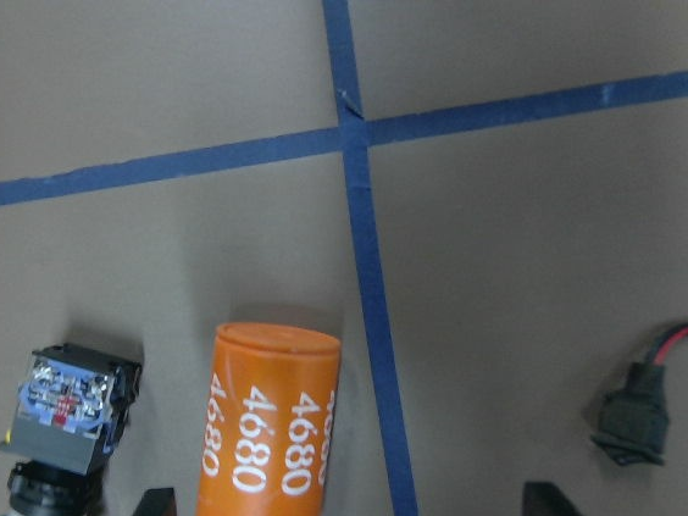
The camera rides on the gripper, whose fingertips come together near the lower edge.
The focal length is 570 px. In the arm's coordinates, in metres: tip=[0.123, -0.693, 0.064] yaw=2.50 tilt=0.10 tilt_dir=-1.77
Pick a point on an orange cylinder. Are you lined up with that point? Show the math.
Orange cylinder: pixel (275, 375)
Going straight down, the gripper lands at: (340, 432)
Error right in the image ≈ -0.022 m
Error up in the image ≈ 0.031 m
Image right, in the arm's axes = (cos(yaw), sin(yaw)) = (cos(2.50), sin(2.50)) = (-0.801, 0.598)
Image up, in the arm's axes = (-sin(yaw), cos(yaw)) = (-0.598, -0.801)
Move = error right × image right + error up × image up = -0.022 × (-0.801, 0.598) + 0.031 × (-0.598, -0.801) = (-0.001, -0.038) m
Target = tip + move = (0.123, -0.693) + (-0.001, -0.038) = (0.122, -0.731) m
Length of the move = √((-0.001)² + (-0.038)²) = 0.038 m
Lined up (within 0.02 m)? 0.038 ≥ 0.02, so no
